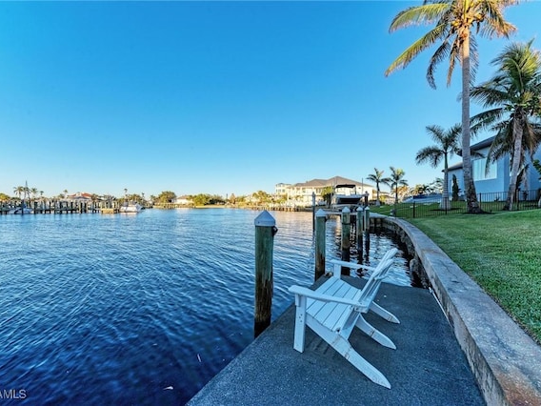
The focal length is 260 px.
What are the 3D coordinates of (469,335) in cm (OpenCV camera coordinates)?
(198, 133, 266)

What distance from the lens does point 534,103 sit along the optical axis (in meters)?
13.7

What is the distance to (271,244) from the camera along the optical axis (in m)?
3.89

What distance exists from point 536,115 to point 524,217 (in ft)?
31.1

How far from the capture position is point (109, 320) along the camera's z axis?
547 centimetres

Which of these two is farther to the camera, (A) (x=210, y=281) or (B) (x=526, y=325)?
(A) (x=210, y=281)

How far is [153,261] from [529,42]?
2249cm

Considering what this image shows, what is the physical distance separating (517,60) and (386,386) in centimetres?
1902

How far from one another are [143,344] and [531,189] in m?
26.5

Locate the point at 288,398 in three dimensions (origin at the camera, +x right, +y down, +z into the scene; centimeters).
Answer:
(15, 169, 227)

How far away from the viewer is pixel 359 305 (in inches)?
100

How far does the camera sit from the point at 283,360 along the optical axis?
282cm

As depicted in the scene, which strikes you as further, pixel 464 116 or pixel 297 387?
pixel 464 116

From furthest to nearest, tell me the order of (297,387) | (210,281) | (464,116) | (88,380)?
(464,116) → (210,281) → (88,380) → (297,387)

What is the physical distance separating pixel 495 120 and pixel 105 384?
2233 cm

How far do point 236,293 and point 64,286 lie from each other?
17.7 feet

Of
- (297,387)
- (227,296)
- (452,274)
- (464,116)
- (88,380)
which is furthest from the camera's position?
(464,116)

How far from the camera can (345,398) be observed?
227cm

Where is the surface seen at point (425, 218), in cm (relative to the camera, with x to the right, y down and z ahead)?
(965, 100, 1661)

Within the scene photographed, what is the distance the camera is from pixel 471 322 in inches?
111

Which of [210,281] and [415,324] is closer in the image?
[415,324]

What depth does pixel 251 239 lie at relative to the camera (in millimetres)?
17820

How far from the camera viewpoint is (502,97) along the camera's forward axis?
14.8m
